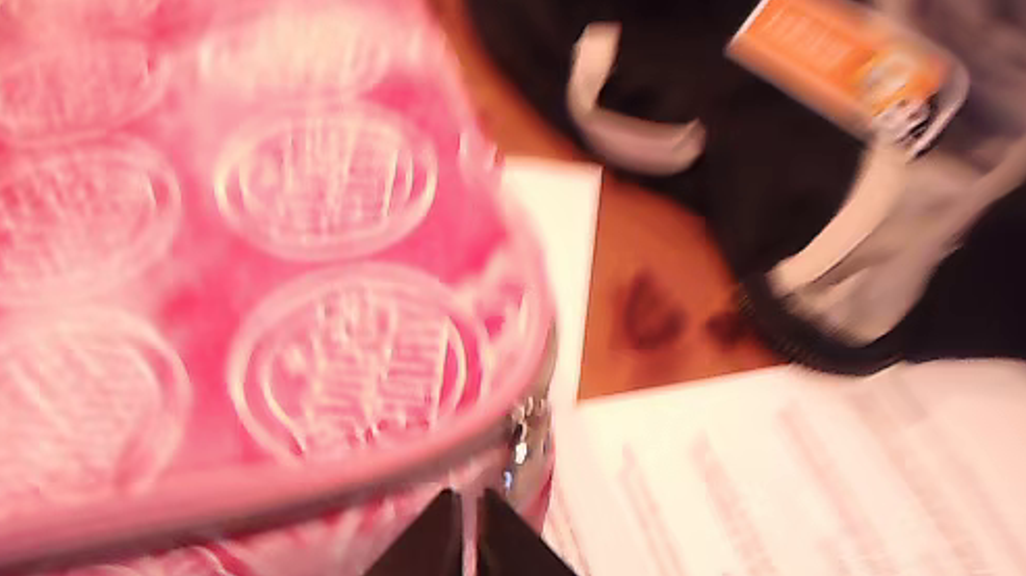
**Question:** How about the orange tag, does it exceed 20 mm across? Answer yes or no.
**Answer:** Yes

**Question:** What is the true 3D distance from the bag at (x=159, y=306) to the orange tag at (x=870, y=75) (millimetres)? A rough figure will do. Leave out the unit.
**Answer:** 315

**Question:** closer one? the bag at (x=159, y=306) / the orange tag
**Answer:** bag

